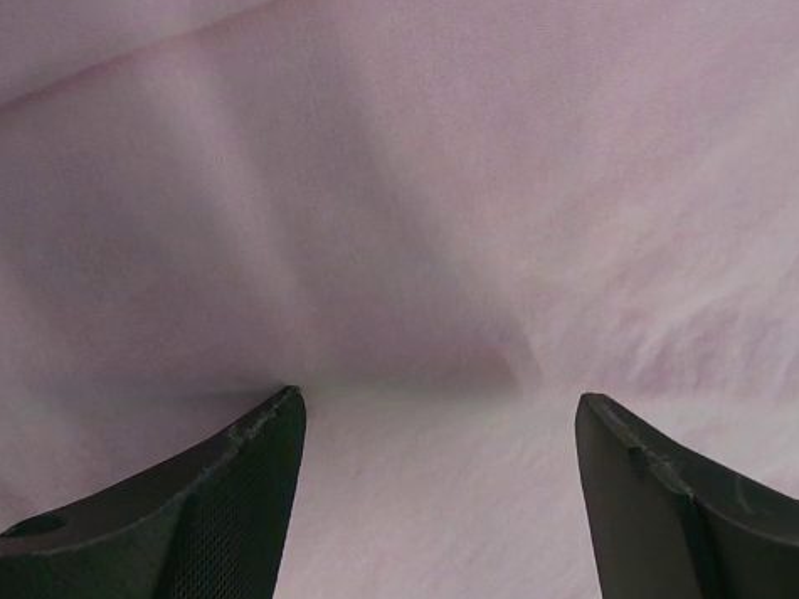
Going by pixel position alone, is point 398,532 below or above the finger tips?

Below.

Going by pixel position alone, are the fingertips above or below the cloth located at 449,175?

Below.

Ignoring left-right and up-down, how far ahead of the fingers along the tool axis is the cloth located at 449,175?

1.5 in.

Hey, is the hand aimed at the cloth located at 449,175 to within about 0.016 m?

No.

